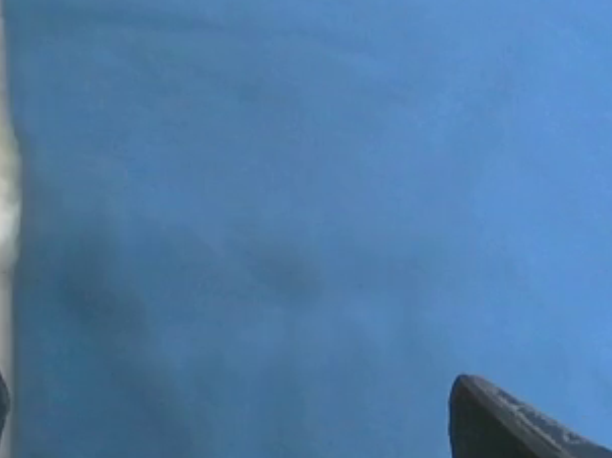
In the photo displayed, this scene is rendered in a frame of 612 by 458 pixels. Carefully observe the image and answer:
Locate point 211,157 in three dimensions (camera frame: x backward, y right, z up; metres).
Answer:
(-0.291, -0.035, 0.026)

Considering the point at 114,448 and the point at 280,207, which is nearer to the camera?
the point at 114,448

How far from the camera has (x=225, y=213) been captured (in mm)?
290

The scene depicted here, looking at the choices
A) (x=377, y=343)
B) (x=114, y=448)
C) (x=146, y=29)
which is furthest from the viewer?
(x=377, y=343)

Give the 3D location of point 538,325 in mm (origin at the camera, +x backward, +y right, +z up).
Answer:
(-337, 97, -41)

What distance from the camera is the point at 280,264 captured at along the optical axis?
11.67 inches

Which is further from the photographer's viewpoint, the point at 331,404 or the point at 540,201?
the point at 540,201

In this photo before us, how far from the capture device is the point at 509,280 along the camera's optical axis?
1.095 feet

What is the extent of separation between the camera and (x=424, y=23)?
331mm

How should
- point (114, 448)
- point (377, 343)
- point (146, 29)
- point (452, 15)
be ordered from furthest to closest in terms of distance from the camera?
point (452, 15) → point (377, 343) → point (146, 29) → point (114, 448)

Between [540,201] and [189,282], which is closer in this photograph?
[189,282]

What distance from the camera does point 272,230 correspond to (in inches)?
11.67

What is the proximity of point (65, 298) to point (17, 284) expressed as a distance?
17mm

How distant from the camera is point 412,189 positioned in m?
0.321

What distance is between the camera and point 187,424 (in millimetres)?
276

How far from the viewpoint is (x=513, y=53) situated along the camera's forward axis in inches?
13.62

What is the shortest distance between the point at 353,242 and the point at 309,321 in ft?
0.117

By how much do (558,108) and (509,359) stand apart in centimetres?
11.0

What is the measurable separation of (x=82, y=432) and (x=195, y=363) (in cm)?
4.6

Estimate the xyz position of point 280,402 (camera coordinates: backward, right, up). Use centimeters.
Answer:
(-29.0, -1.0, -6.4)

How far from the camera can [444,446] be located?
0.314 m

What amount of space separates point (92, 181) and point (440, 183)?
0.138 m

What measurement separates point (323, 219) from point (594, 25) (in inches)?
6.26
